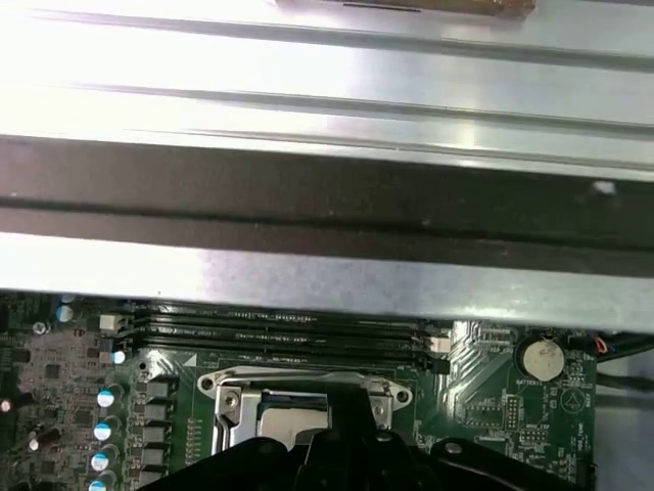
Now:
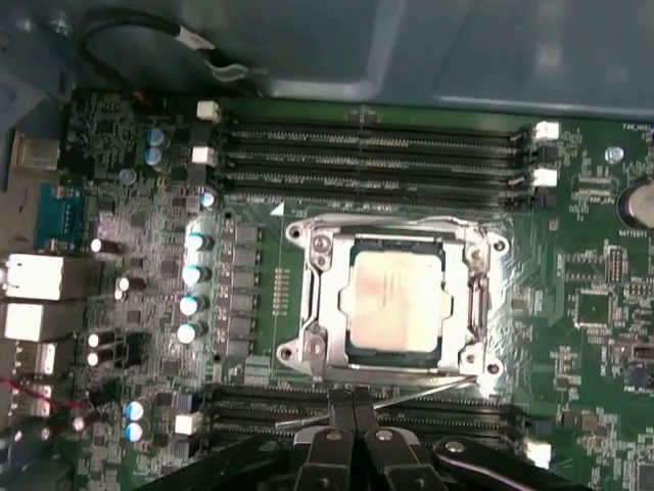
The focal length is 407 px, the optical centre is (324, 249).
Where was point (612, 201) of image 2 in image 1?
[511, 351]
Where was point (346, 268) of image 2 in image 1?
[254, 422]
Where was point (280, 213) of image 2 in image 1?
[193, 364]
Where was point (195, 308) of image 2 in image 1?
[109, 459]
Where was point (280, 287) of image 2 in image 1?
[192, 438]
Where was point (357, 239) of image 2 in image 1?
[265, 394]
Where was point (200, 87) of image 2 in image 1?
hidden
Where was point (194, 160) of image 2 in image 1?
[102, 327]
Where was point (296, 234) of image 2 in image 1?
[209, 384]
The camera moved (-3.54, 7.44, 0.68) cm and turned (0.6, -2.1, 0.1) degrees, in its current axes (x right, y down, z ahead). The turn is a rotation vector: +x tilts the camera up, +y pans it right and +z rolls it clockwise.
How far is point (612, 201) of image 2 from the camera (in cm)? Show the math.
In image 1: (511, 351)
Lens distortion: small
Corrected for the turn = (511, 351) rotated by (-0.6, 2.1, -0.1) degrees = (530, 357)
Shift in y = 357 − 201 = 156 px
Pixels from centre = 357 − 249 = 108 px
Depth = (focal length × move down − pixels from centre × move ahead) / shift = (407 × 7.44 − 108 × 0.68) / 156 = (3028.08 − 73.44) / 156 = 2954.64 / 156 = 18.9 cm
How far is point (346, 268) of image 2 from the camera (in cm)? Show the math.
In image 1: (254, 422)
Lens distortion: small
Corrected for the turn = (254, 422) rotated by (-0.6, 2.1, -0.1) degrees = (269, 426)
Shift in y = 426 − 268 = 158 px
Pixels from centre = 426 − 249 = 177 px
Depth = (focal length × move down − pixels from centre × move ahead) / shift = (407 × 7.44 − 177 × 0.68) / 158 = (3028.08 − 120.36) / 158 = 2907.72 / 158 = 18.4 cm
